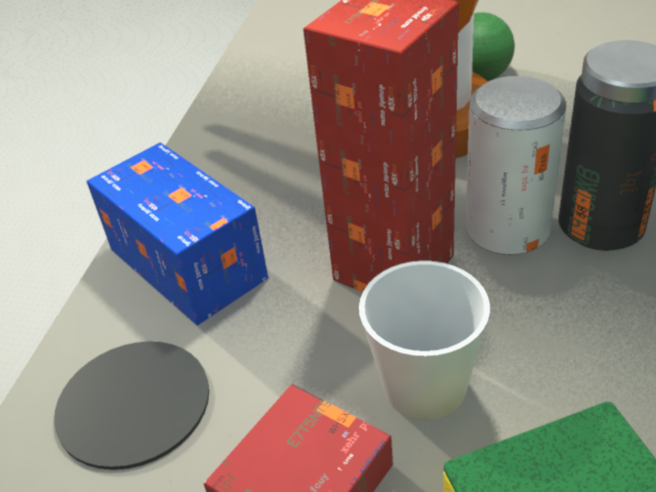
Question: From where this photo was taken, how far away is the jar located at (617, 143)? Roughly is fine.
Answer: 538 mm.

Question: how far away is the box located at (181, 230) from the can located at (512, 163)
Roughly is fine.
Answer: 234 mm.

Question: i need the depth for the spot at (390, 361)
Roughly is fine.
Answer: 469 mm.

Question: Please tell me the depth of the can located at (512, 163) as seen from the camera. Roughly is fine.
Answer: 553 mm.

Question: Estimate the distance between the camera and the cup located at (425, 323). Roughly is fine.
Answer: 531 mm.

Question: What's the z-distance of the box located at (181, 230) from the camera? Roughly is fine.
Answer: 559 mm.

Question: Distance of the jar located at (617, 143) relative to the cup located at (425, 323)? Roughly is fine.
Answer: 178 mm.

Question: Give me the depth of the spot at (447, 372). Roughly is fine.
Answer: 468 mm.

